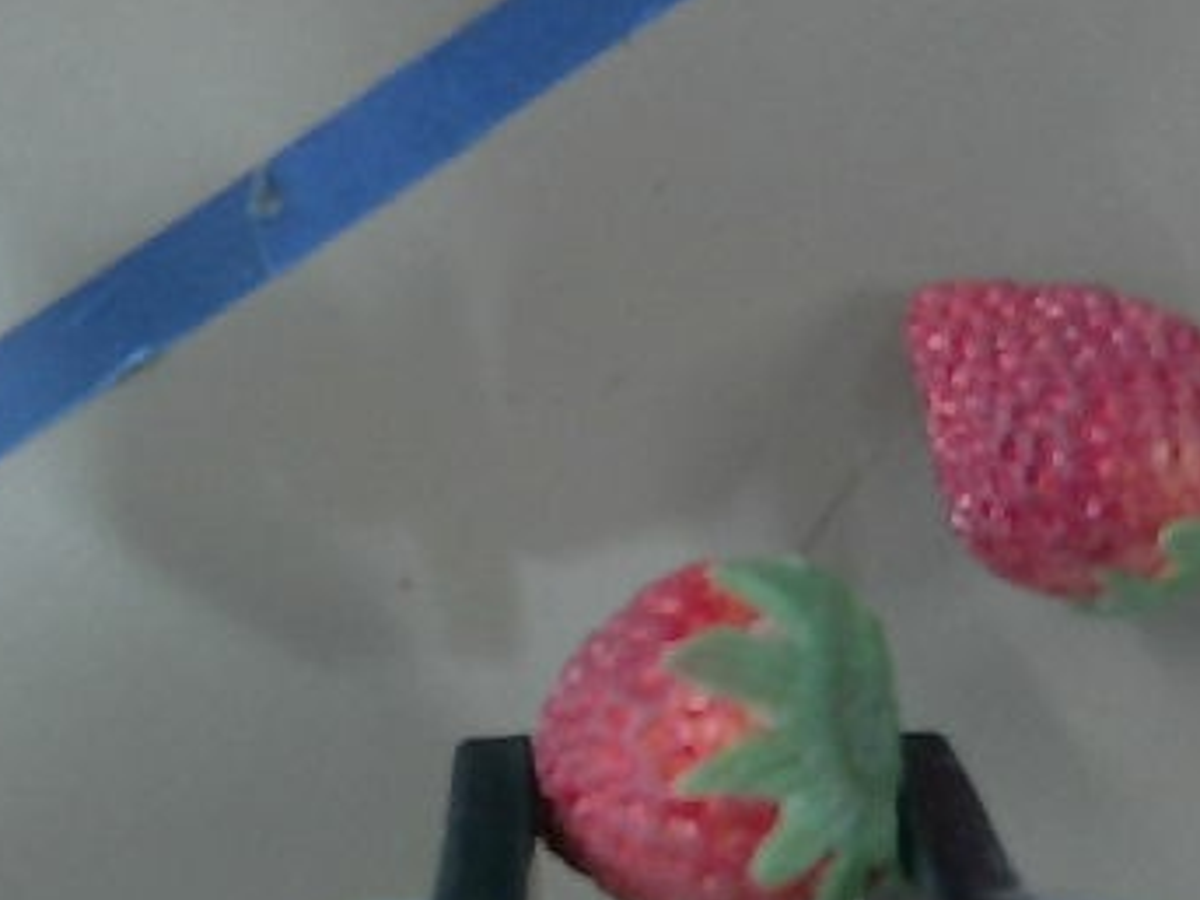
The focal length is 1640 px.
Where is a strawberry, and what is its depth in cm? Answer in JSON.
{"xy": [715, 744], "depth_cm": 12.9}
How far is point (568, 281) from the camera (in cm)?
16.8
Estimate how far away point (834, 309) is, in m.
0.173
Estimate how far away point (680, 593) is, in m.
0.142
